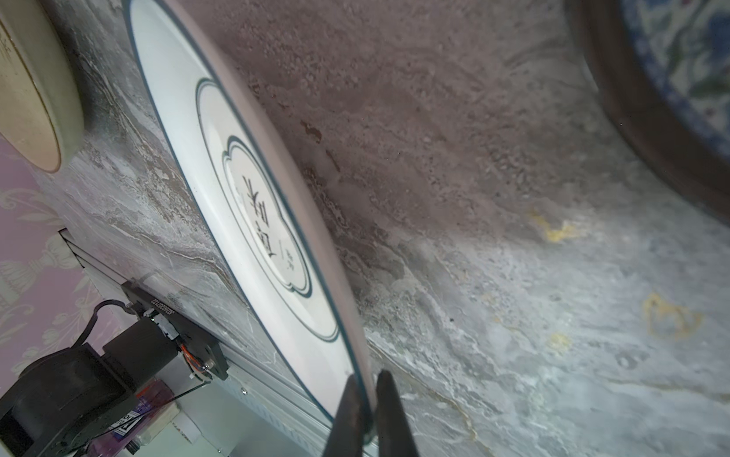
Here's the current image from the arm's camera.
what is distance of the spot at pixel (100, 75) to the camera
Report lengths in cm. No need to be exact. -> 20 cm.
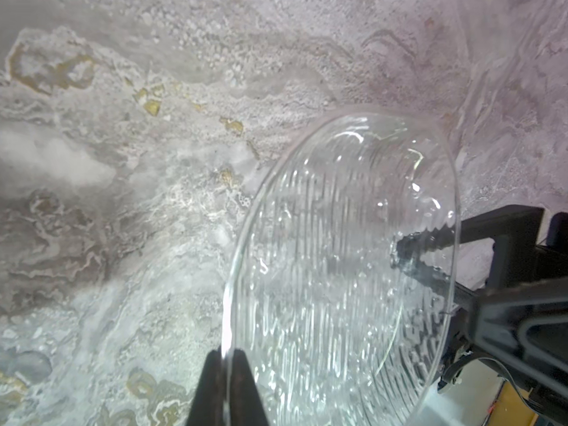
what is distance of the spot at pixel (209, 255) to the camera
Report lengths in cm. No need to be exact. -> 13 cm.
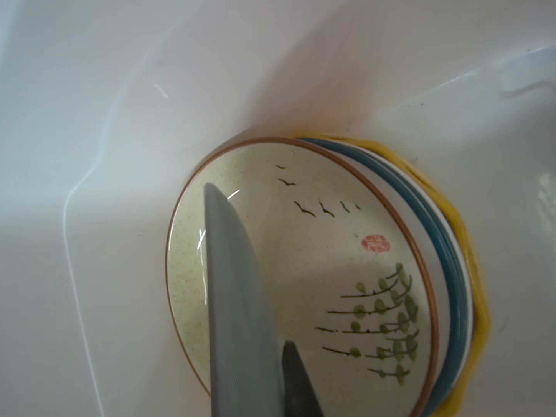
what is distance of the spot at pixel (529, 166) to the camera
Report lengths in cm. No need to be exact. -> 15 cm.
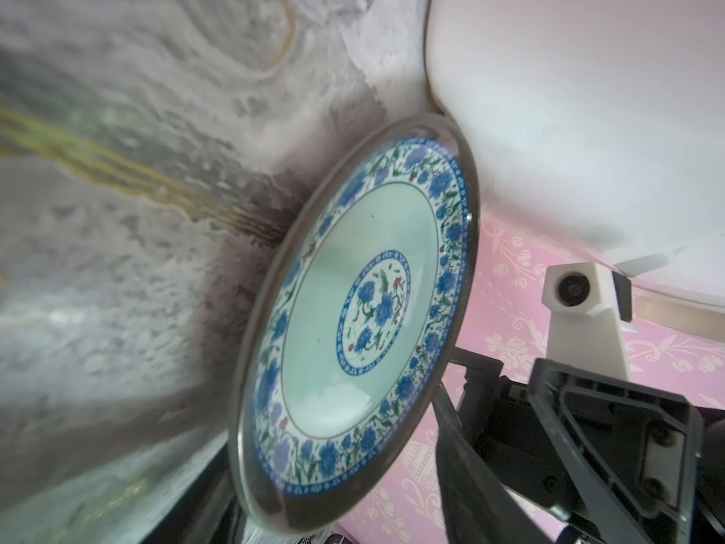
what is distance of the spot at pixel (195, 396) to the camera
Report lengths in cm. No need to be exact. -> 8 cm.
